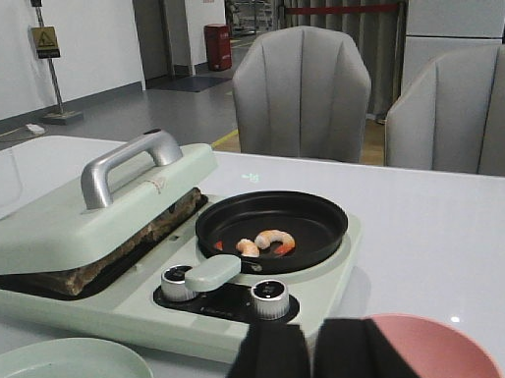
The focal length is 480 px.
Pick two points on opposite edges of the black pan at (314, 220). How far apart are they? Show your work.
True size ≈ 15.4 cm
Edges: (196, 232), (344, 232)
Size in pixels = 344 - 196 = 148 px
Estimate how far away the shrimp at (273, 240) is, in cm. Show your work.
True size ≈ 4.1 cm
Edges: (257, 235), (293, 247)
Size in pixels = √((293 - 257)² + (247 - 235)²) = 38 px
Depth = focal length · true size / size in pixels = 480 · 4.1 / 38 = 51.8 cm
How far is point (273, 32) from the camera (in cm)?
173.6
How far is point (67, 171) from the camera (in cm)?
88.8
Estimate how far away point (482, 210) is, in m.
0.720
